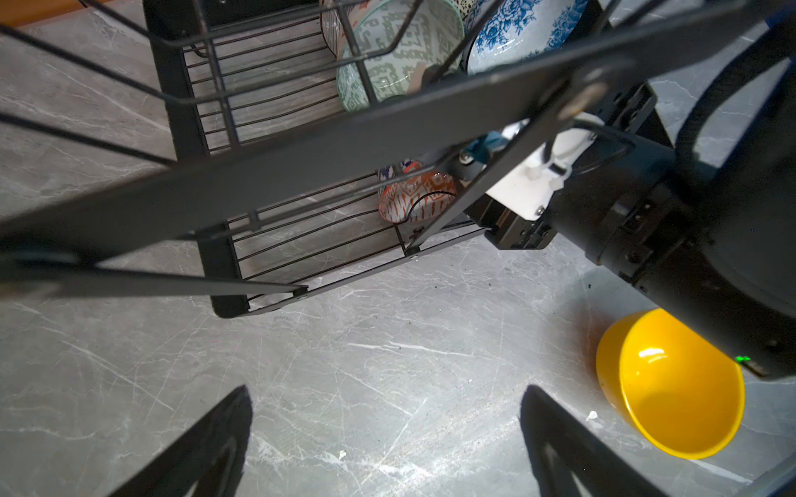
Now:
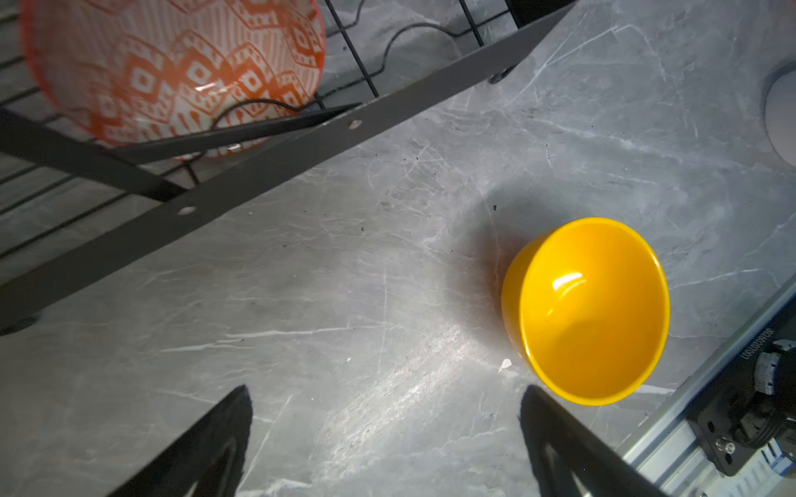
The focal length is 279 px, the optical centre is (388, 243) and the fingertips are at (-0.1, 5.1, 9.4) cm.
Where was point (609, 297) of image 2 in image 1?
[689, 376]
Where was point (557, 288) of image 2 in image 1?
[643, 356]
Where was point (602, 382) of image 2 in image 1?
[683, 443]
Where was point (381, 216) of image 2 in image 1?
[504, 278]
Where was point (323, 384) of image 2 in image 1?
[450, 396]
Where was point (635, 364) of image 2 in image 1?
[711, 436]
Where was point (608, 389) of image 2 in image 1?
[689, 449]
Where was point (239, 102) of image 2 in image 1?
[427, 193]
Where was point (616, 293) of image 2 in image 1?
[696, 372]
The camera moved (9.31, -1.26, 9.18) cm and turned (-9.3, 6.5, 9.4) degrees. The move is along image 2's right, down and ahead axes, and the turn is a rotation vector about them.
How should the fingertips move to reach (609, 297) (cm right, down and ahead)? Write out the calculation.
In image 1: (689, 376)
Lens distortion: small, but non-square pixels can throw off triangulation
Depth ≈ 21.2 cm
Right of the camera ≈ 16.8 cm
Down from the camera ≈ 3.9 cm
From the fingertips = (right, down, depth) - fingertips = (16.8, 3.9, 21.2) - (-0.1, 5.1, 9.4) = (16.9, -1.2, 11.8) cm
Between the fingers? no
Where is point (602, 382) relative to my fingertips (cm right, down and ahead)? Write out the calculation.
In image 1: (683, 443)
Lens distortion: small, but non-square pixels can throw off triangulation
Depth ≈ 18.7 cm
Right of the camera ≈ 14.4 cm
Down from the camera ≈ 8.8 cm
From the fingertips = (right, down, depth) - fingertips = (14.4, 8.8, 18.7) - (-0.1, 5.1, 9.4) = (14.5, 3.7, 9.3) cm
Between the fingers? no
